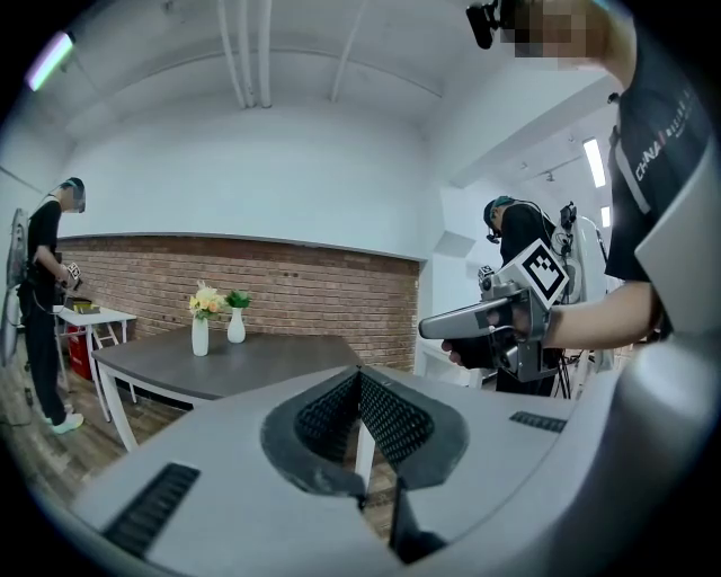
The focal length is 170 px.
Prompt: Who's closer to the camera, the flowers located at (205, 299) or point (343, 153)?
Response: the flowers located at (205, 299)

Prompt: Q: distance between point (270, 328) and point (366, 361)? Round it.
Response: 0.8 meters

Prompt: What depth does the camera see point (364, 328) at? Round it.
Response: 1.4 meters

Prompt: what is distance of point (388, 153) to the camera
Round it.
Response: 1.4 meters

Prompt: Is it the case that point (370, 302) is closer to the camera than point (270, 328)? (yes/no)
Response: no

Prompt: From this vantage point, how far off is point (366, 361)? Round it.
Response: 1.3 meters

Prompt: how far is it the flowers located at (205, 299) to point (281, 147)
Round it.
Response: 1.3 meters

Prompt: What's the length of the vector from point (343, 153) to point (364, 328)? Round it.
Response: 1.5 meters

